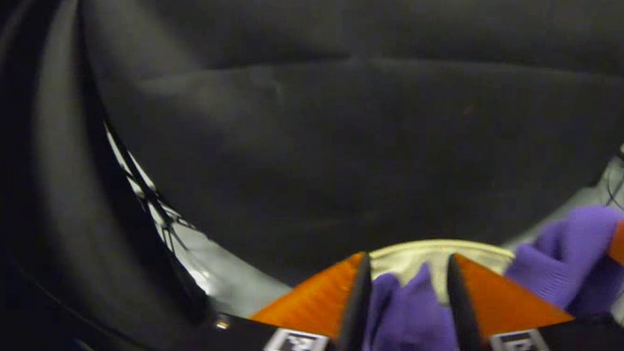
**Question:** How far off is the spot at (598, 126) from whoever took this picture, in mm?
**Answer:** It's about 409 millimeters away.

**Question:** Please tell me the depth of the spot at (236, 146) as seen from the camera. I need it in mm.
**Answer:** Somewhere near 453 millimeters.

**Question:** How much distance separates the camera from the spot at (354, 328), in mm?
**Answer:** Estimated at 90 millimeters.

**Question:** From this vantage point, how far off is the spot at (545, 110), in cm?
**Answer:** That's 40.5 centimeters.

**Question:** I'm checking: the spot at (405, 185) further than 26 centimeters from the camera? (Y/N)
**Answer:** Y

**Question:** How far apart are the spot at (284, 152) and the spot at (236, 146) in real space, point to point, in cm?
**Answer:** Roughly 7.6 centimeters.

